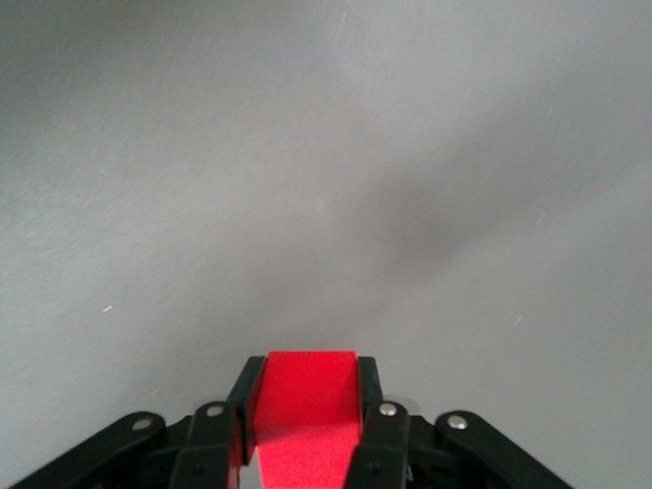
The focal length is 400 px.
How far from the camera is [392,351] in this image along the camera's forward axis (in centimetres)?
28.6

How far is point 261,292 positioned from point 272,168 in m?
0.082

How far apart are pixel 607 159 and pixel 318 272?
0.685 feet

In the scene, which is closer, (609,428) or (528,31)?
(528,31)

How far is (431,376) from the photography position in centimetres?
29.6

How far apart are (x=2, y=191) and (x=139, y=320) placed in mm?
108

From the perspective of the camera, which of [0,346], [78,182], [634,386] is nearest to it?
[78,182]

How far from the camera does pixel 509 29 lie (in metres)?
0.233

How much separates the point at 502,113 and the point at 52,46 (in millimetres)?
261

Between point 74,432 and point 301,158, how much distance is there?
0.251 metres

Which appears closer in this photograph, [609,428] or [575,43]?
[575,43]

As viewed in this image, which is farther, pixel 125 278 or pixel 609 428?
pixel 609 428

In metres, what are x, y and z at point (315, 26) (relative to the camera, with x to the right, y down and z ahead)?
(-0.008, -0.124, 0.221)

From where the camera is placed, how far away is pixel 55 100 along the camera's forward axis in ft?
0.710

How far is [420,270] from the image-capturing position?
10.65 inches

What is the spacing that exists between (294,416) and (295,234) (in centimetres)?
14.7

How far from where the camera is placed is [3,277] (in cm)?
24.1

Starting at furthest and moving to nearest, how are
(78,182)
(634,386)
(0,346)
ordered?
1. (634,386)
2. (0,346)
3. (78,182)

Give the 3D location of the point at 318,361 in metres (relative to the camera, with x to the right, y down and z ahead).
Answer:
(-0.004, 0.041, 0.141)

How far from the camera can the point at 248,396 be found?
128 millimetres

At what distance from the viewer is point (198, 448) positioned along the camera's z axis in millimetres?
94

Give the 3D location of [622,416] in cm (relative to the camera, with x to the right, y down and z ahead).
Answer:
(24.8, 14.4, 33.0)

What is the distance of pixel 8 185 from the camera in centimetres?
22.6
